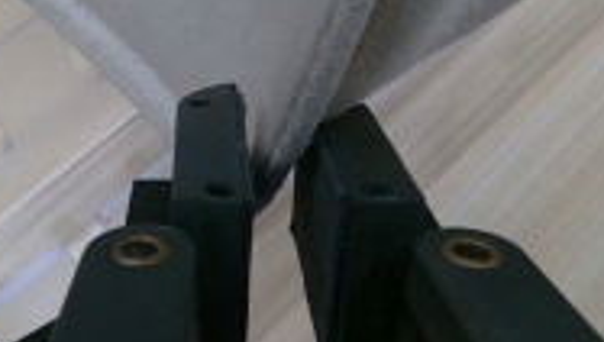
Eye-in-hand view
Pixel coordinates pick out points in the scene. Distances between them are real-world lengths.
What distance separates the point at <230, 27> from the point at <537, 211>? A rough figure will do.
14 cm

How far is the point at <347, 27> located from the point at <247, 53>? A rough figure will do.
4 cm

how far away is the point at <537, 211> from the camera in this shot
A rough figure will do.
23 cm

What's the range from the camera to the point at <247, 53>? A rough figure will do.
12 cm

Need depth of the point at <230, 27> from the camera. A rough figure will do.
13 cm

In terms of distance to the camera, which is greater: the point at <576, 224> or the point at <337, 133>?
The point at <576, 224>

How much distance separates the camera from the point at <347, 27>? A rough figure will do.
9 cm

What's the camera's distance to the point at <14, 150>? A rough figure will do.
22 cm

